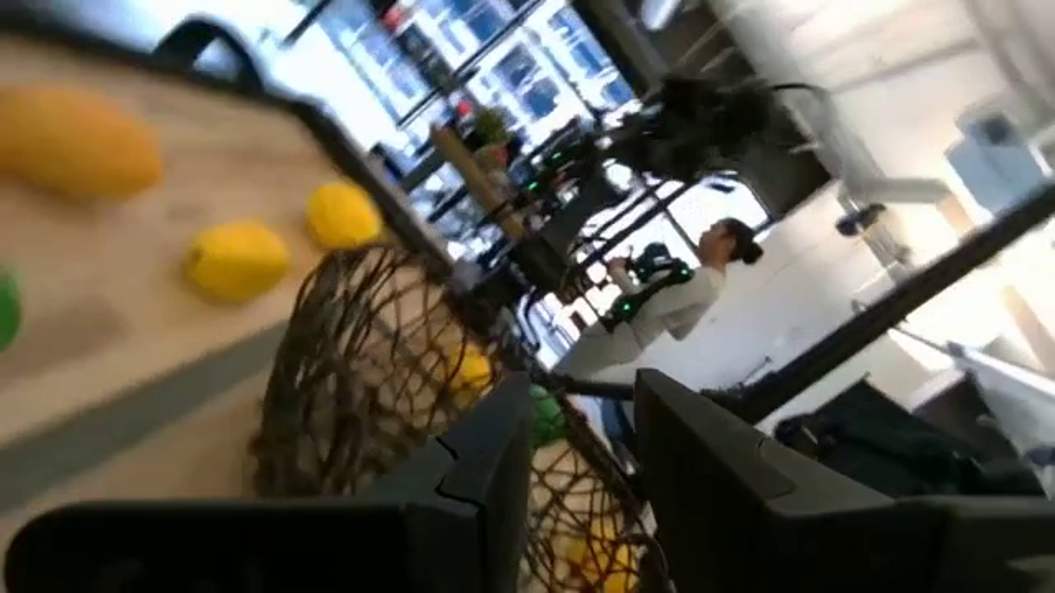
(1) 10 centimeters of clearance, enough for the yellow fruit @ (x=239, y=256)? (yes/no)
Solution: yes
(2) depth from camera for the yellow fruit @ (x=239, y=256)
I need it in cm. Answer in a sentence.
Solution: The distance between the lens and the yellow fruit @ (x=239, y=256) is 34.4 centimeters.
